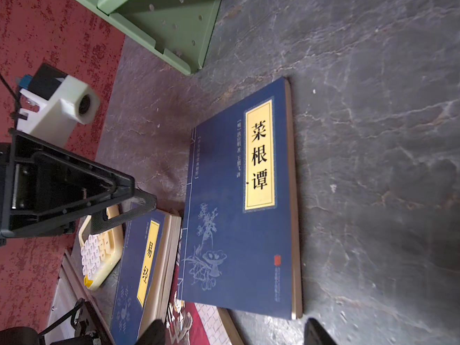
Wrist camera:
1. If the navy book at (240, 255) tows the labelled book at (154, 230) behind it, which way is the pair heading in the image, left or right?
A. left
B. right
B
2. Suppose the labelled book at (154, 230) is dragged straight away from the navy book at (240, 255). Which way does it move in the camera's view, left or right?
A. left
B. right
A
